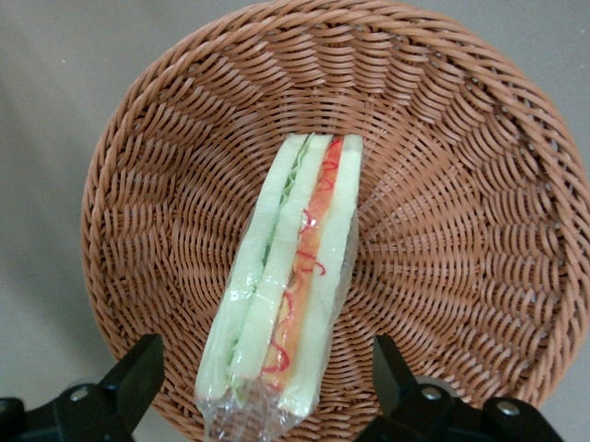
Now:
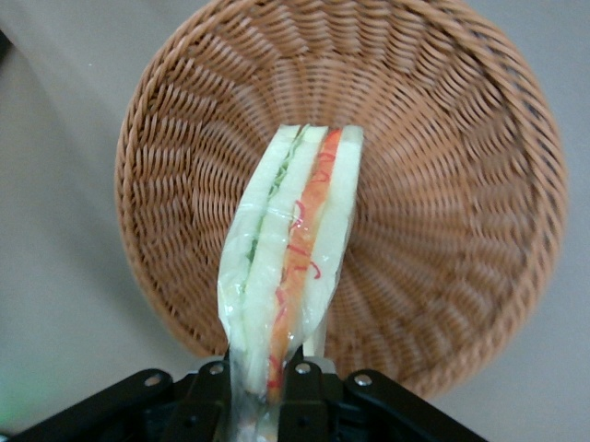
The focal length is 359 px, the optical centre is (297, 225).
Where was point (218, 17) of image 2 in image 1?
[230, 37]
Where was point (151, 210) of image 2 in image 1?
[123, 241]
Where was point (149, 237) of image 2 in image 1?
[118, 272]
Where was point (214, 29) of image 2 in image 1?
[223, 48]
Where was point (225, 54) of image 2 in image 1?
[230, 77]
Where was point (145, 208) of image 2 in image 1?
[116, 239]
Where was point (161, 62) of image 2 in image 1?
[155, 77]
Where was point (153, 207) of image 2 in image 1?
[126, 238]
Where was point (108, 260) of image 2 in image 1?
[63, 285]
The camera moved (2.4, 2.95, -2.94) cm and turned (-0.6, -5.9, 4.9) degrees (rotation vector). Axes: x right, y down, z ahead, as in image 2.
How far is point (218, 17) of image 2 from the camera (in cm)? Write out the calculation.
Match in image 1: (230, 37)
Lens distortion: small
Without the rotation = (230, 37) rotated by (0.6, 5.9, -4.9) degrees = (252, 40)
Shift in x = 252 - 218 = 34 px
Pixels from centre = 252 - 297 = -45 px
Depth = (focal length * move right - pixels from centre * move ahead) / shift = (359 * 2.4 - (-45) * (-2.94)) / 34 = (861.6 - 132.3) / 34 = 729.3 / 34 = 21.4 cm
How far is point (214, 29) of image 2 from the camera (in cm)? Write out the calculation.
Match in image 1: (223, 48)
Lens distortion: small
Without the rotation = (223, 48) rotated by (0.6, 5.9, -4.9) degrees = (246, 52)
Shift in x = 246 - 214 = 32 px
Pixels from centre = 246 - 297 = -51 px
Depth = (focal length * move right - pixels from centre * move ahead) / shift = (359 * 2.4 - (-51) * (-2.94)) / 32 = (861.6 - 149.94) / 32 = 711.66 / 32 = 22.2 cm
